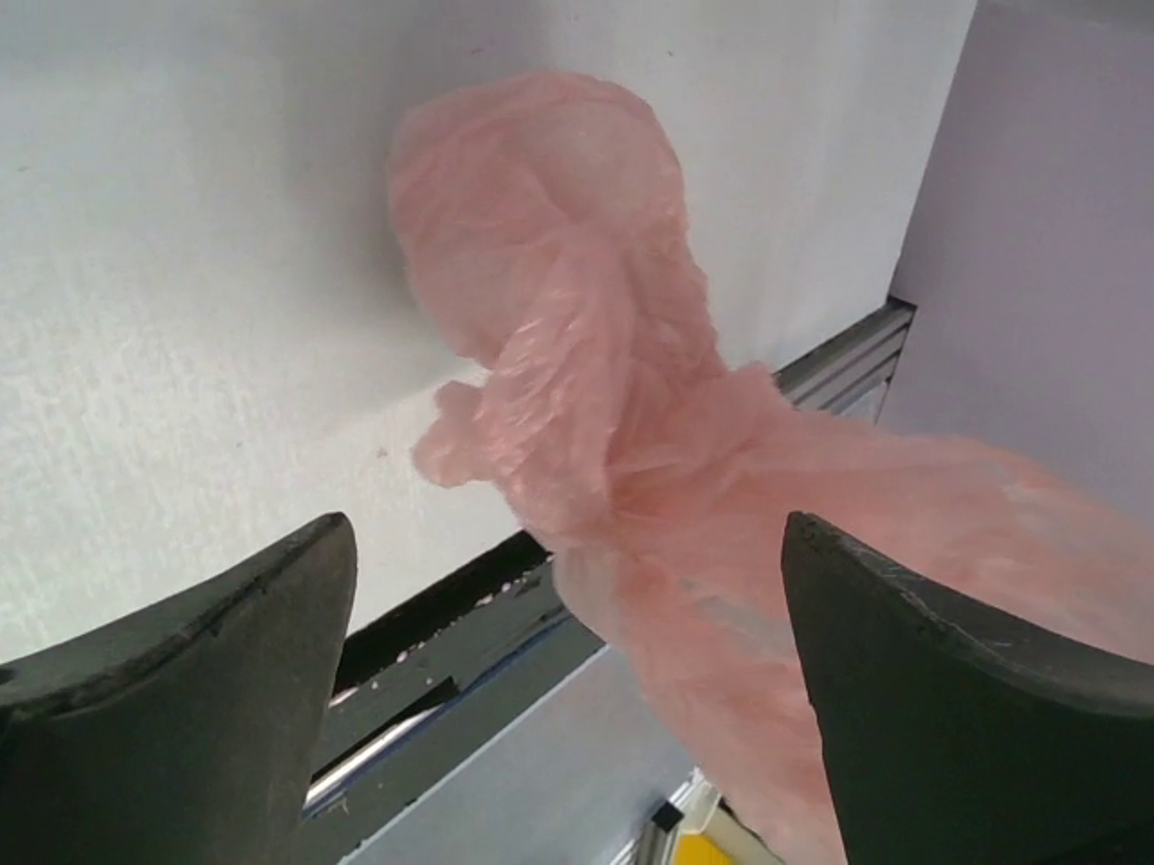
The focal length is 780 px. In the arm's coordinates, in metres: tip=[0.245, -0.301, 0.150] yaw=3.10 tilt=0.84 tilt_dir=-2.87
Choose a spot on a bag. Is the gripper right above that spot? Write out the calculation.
Bag: at (583, 343)
Spot straight below the gripper: (217, 299)
Error right in the image ≈ 0.050 m
Error up in the image ≈ 0.003 m
Image right, in the arm's axes = (cos(yaw), sin(yaw)) = (cos(3.10), sin(3.10)) = (-0.999, 0.042)
Image up, in the arm's axes = (-sin(yaw), cos(yaw)) = (-0.042, -0.999)
Move = error right × image right + error up × image up = 0.050 × (-0.999, 0.042) + 0.003 × (-0.042, -0.999) = (-0.050, -0.001) m
Target = tip + move = (0.245, -0.301) + (-0.050, -0.001) = (0.195, -0.302) m
Length of the move = √((-0.050)² + (-0.001)²) = 0.050 m
Lined up (within 0.02 m)? 0.050 ≥ 0.02, so no
